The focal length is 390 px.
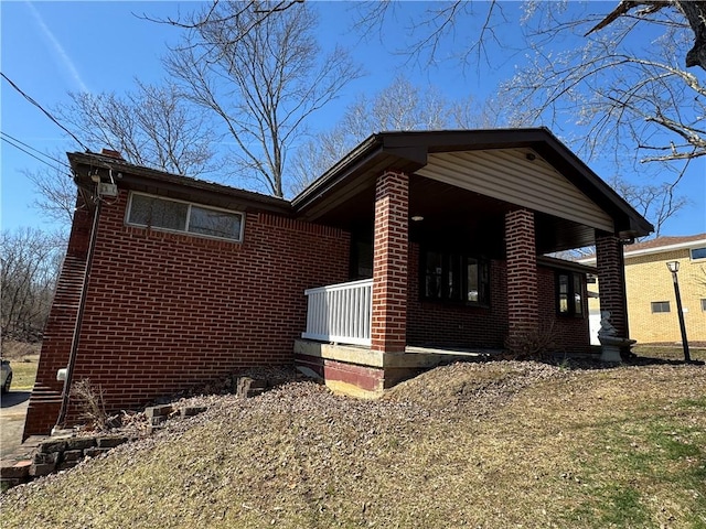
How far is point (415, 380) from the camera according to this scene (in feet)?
17.1

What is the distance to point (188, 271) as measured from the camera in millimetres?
6898

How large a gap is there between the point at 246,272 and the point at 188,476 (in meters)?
4.12

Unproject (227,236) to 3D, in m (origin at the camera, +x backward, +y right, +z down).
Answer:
(-7.38, -2.35, -0.53)

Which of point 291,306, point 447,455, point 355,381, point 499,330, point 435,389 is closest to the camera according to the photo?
point 447,455

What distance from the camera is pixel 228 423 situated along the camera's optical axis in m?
4.82

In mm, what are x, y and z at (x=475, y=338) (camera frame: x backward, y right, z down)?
(-10812, 3385, 2049)

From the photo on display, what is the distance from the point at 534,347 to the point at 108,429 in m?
6.54

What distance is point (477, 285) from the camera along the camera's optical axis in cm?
1120

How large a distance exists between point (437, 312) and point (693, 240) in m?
18.1

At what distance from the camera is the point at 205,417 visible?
5.25 metres

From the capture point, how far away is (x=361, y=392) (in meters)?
5.57

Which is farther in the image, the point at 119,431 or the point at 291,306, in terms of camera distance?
the point at 291,306

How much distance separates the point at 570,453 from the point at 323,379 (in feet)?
13.4

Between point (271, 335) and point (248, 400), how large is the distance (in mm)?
1997

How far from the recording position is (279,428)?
444 centimetres

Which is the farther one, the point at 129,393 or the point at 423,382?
the point at 129,393

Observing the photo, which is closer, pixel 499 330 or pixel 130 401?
pixel 130 401

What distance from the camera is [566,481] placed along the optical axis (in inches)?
112

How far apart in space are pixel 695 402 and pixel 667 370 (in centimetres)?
194

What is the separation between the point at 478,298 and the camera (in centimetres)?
1112

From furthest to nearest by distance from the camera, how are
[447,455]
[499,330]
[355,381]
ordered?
1. [499,330]
2. [355,381]
3. [447,455]

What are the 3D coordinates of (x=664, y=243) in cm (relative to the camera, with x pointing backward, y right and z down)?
(-2172, 1723, -119)
